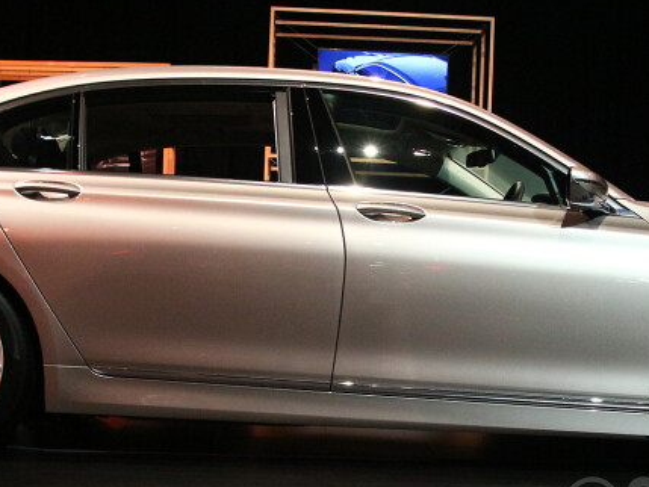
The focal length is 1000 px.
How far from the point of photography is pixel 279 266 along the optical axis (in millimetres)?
2998

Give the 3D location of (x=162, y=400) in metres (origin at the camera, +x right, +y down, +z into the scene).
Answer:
(-0.49, 0.48, 3.02)

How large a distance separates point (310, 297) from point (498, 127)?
2.79ft

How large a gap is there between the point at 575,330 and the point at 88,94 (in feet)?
5.69

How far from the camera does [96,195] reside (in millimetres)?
3098

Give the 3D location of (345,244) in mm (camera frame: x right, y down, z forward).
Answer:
(64, 3, 2999)

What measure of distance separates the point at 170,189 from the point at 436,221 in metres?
0.83

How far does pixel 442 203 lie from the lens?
308 centimetres

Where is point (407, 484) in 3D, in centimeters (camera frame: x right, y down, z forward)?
(25, 72, 296)

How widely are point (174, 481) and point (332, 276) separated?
764mm

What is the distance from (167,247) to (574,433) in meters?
1.37

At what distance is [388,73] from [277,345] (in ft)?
16.7

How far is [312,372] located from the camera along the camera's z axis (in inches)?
118

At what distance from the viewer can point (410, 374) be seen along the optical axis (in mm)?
2991

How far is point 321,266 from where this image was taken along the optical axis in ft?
9.81

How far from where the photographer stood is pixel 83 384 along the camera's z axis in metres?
3.06

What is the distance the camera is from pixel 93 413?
10.1 feet

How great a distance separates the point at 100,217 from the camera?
3065mm
